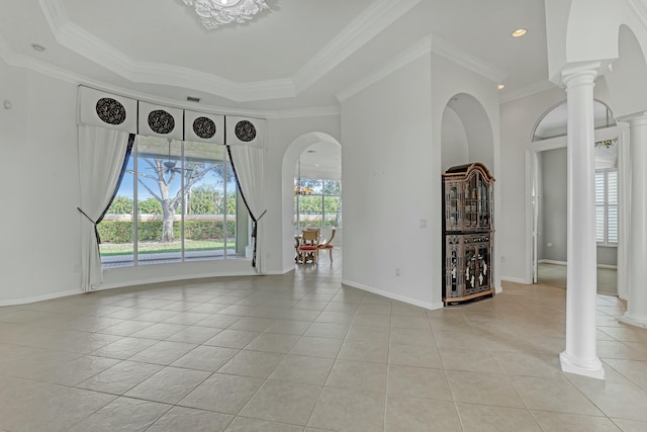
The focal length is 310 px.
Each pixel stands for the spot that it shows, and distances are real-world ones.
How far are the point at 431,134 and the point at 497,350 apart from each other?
266 centimetres

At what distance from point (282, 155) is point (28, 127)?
414 centimetres

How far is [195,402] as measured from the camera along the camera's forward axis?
2.16m

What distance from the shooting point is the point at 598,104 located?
504cm

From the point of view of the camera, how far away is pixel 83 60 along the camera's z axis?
4.59 m

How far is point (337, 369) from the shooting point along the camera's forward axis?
8.52ft

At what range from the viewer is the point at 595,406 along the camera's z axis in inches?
82.0

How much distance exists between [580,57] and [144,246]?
6811 millimetres

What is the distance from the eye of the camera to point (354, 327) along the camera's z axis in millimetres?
3582

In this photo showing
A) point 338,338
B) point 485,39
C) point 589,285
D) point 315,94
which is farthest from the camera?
point 315,94

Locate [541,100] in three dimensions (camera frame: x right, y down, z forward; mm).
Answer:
(3886, -2056, 5605)

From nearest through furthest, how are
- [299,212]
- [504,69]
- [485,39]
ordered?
[485,39] < [504,69] < [299,212]

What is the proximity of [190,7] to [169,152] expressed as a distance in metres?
3.16

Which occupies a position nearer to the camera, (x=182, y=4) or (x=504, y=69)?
(x=182, y=4)

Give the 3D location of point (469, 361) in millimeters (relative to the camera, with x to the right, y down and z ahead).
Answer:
(1266, 1261, 2723)

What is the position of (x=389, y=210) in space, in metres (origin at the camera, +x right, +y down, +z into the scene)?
(1.02, -0.08, 4.83)

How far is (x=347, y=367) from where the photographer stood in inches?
104

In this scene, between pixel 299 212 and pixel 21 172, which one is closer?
pixel 21 172

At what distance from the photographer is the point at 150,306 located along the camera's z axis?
4488 millimetres

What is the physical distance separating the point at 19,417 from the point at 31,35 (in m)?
4.44

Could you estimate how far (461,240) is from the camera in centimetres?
443

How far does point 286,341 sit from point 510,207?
16.5ft

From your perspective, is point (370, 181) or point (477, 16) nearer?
point (477, 16)
